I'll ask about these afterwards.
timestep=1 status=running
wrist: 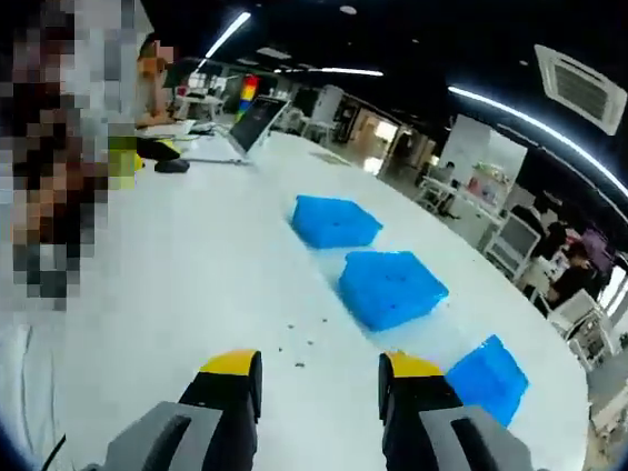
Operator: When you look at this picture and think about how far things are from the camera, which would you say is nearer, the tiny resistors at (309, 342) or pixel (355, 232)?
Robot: tiny resistors at (309, 342)
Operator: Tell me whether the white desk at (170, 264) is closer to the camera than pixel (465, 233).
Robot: Yep.
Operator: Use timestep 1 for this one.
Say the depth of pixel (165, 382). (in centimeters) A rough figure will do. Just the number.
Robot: 16
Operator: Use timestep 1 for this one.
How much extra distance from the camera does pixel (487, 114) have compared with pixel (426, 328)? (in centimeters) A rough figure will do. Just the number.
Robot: 272
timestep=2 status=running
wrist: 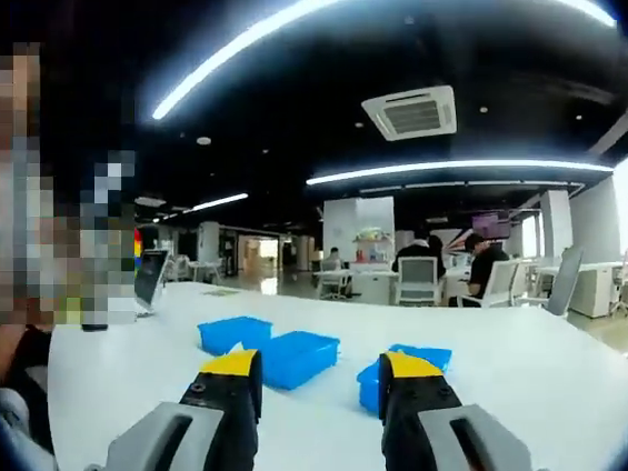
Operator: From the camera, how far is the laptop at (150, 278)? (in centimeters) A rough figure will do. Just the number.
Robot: 79
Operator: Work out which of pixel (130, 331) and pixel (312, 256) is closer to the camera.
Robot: pixel (130, 331)
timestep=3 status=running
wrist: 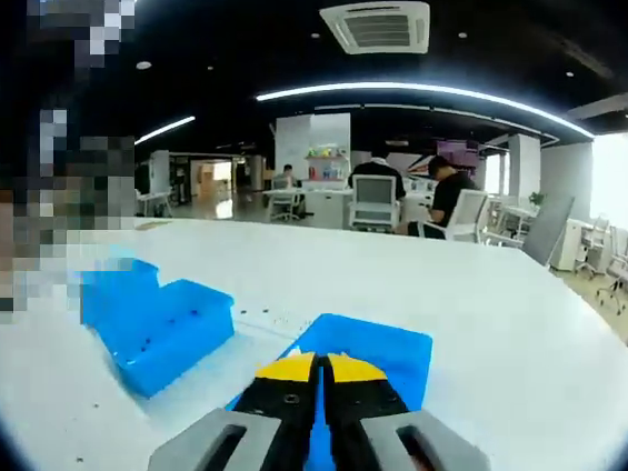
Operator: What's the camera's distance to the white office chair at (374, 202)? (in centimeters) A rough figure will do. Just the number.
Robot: 236
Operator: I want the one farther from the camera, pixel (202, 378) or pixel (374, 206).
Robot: pixel (374, 206)
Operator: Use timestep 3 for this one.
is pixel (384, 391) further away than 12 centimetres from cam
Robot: Nope.
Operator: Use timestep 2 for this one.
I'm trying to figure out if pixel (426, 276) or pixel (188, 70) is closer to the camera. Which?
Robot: pixel (188, 70)
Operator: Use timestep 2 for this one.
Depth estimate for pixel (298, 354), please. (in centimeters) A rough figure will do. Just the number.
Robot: 51
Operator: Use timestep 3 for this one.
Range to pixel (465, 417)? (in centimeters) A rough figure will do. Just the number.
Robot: 14
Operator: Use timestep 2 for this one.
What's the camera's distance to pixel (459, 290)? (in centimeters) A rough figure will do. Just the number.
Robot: 234
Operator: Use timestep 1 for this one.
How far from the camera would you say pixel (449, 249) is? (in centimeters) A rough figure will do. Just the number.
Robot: 73
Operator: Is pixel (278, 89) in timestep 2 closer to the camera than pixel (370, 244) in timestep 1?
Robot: Nope.
